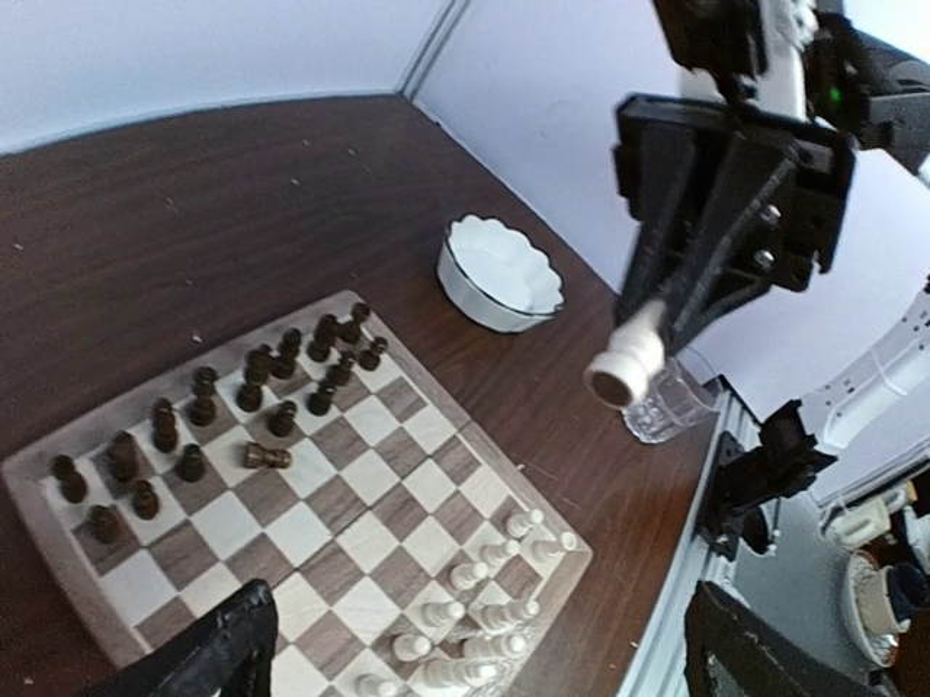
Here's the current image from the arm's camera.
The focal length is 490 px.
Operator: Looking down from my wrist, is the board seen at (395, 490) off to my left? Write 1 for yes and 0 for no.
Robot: 1
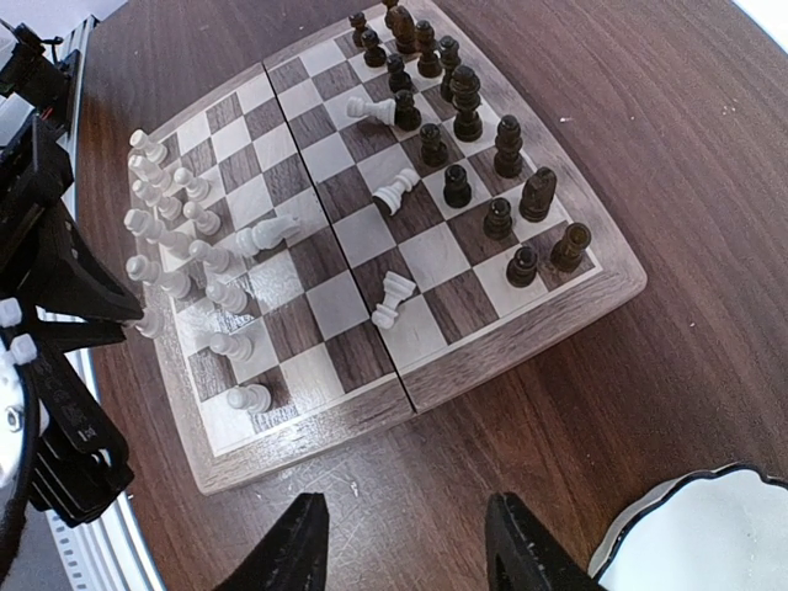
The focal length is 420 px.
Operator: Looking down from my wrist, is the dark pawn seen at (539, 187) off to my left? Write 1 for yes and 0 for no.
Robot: 0
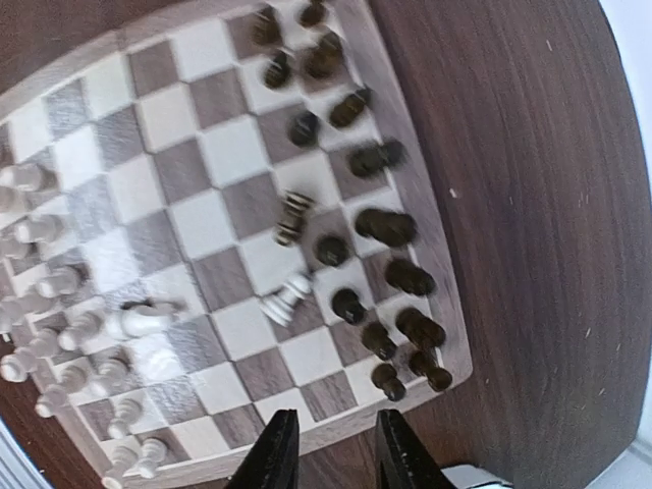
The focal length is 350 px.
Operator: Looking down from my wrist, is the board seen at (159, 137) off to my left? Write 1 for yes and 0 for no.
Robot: 1
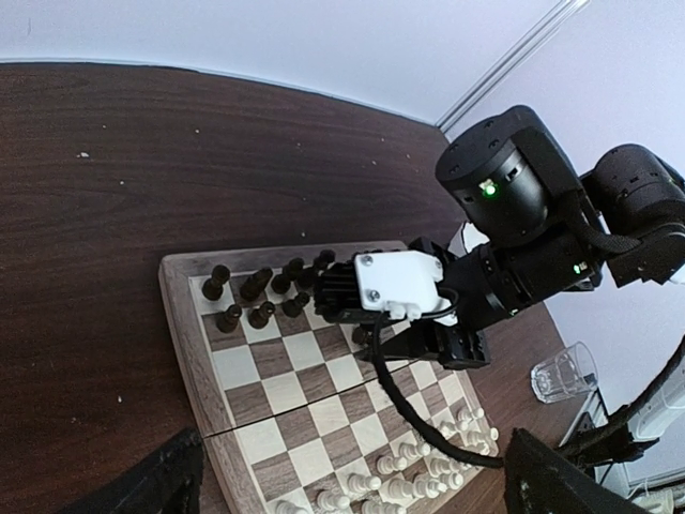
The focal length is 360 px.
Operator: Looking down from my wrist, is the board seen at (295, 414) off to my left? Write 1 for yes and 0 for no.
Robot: 1
